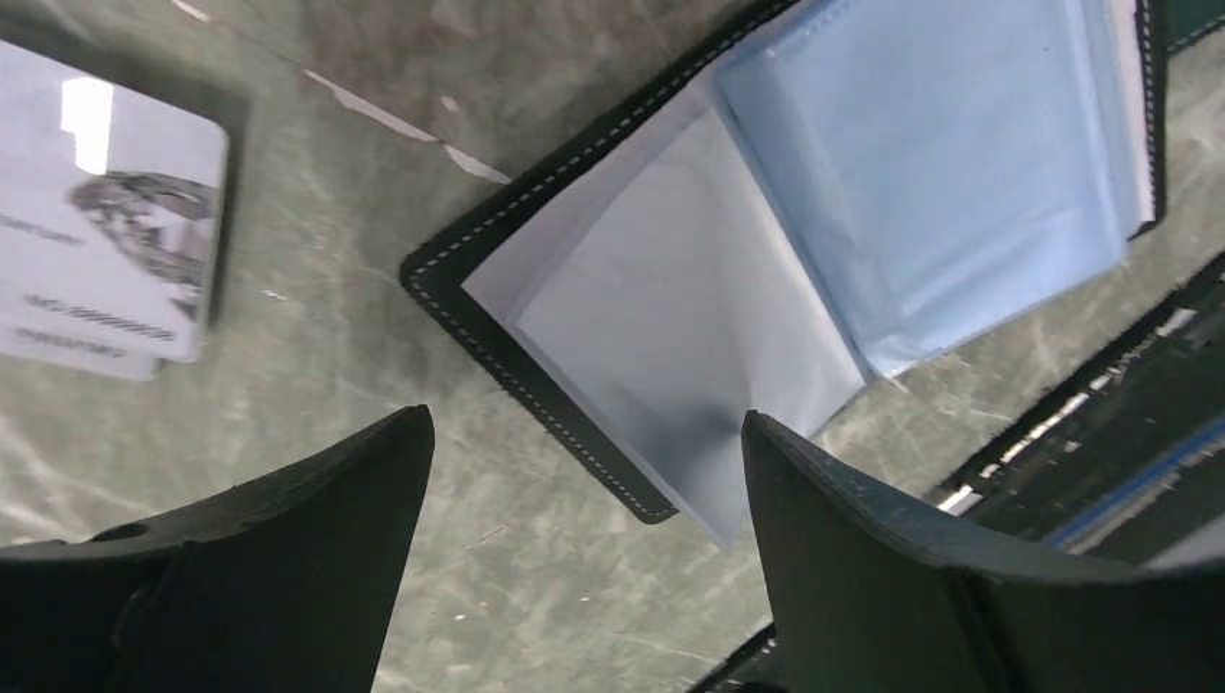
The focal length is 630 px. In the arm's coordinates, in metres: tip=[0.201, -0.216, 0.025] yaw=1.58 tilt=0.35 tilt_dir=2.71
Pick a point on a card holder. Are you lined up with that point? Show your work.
Card holder: pixel (491, 237)
Going straight down, the gripper lands at: (577, 379)
Error right in the picture ≈ -0.018 m
Error up in the picture ≈ 0.045 m
Picture right, in the arm's axes = (cos(yaw), sin(yaw)) = (cos(1.58), sin(1.58)) = (-0.009, 1.000)
Picture up, in the arm's axes = (-sin(yaw), cos(yaw)) = (-1.000, -0.009)
Move = error right × picture right + error up × picture up = -0.018 × (-0.009, 1.000) + 0.045 × (-1.000, -0.009) = (-0.045, -0.018) m
Target = tip + move = (0.201, -0.216) + (-0.045, -0.018) = (0.156, -0.234) m
Distance to move = √((-0.045)² + (-0.018)²) = 0.048 m
Lined up (within 0.02 m)? 0.048 ≥ 0.02, so no
